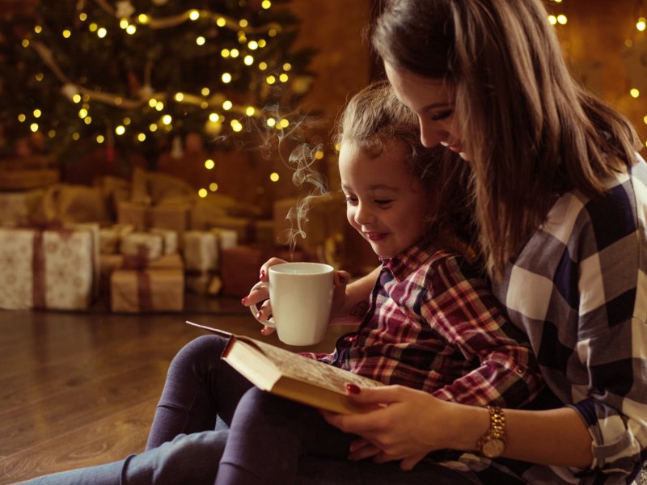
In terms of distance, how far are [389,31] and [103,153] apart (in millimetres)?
3042

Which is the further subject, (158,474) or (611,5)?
(611,5)

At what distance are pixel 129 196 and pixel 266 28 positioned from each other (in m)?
0.86

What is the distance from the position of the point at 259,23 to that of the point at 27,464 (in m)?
1.97

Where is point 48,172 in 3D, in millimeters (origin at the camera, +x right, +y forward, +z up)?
(-1188, 3314, 303)

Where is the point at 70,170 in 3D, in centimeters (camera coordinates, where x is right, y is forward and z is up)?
(-122, 368, 35)

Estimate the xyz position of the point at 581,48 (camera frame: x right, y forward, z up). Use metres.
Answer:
(0.99, 2.93, 0.74)

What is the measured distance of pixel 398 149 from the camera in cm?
107

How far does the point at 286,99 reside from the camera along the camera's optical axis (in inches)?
121

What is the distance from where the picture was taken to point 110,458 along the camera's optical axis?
1.51 metres

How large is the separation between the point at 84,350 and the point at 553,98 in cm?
170

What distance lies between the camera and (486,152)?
84 centimetres

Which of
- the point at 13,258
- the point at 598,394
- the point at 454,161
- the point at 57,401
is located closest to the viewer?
the point at 598,394

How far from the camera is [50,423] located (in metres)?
1.67

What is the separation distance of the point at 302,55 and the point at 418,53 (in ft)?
7.04

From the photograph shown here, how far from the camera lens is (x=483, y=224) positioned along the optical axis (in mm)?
889

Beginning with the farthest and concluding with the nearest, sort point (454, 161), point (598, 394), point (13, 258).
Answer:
point (13, 258), point (454, 161), point (598, 394)

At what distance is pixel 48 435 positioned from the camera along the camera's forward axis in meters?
1.62

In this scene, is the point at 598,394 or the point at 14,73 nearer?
the point at 598,394

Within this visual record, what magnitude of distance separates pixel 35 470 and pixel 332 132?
0.85 m

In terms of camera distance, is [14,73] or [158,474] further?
[14,73]

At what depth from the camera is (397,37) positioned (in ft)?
2.84

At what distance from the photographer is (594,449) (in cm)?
82
